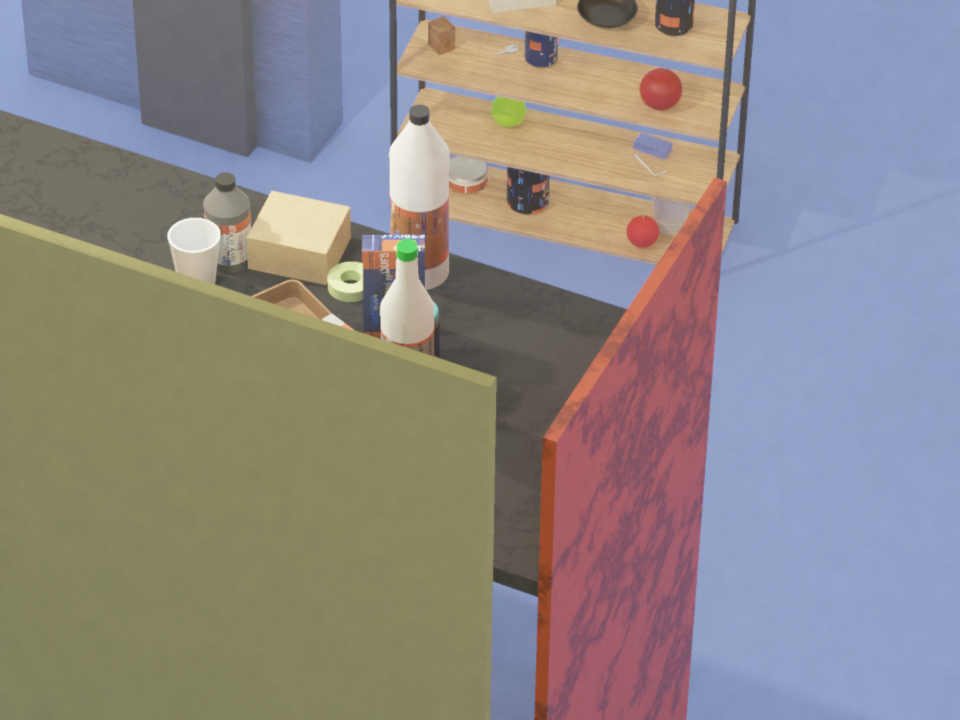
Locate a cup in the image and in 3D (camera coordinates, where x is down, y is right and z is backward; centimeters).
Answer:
(195,248), at (-16.8, -42.9, -524.7)

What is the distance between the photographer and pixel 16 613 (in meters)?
5.00

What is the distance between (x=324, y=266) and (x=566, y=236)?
152.6 cm

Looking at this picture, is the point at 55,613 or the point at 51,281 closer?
the point at 51,281

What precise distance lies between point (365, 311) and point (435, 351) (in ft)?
0.43

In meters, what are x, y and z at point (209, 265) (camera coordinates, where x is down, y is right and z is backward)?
(-0.141, -0.404, -5.198)

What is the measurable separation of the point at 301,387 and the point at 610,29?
83.08 inches

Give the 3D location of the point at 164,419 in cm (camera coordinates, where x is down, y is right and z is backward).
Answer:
(7.8, -41.4, -457.1)

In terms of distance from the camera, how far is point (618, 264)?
21.831ft

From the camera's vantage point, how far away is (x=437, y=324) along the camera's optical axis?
5049 millimetres

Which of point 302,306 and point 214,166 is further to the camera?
point 214,166

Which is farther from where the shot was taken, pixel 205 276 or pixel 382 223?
pixel 382 223

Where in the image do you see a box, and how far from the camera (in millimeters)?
[298, 237], 5238 millimeters

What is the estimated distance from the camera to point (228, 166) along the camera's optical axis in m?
6.86

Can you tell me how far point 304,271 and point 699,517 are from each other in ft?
2.44

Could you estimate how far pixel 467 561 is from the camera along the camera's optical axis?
176.51 inches

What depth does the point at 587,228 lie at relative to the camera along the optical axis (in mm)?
6718

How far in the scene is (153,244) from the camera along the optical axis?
5321 mm

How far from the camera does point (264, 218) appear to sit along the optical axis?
5.27 meters
